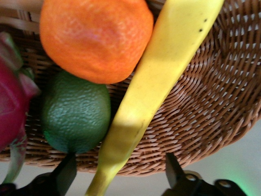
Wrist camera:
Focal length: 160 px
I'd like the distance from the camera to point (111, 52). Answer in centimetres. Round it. 9 cm
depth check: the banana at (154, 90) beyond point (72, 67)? Yep
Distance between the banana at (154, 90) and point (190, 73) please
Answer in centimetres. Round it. 7 cm
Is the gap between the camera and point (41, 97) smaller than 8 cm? Nope
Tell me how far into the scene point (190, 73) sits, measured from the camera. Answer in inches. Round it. 7 in
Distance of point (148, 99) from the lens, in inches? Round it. 5 in
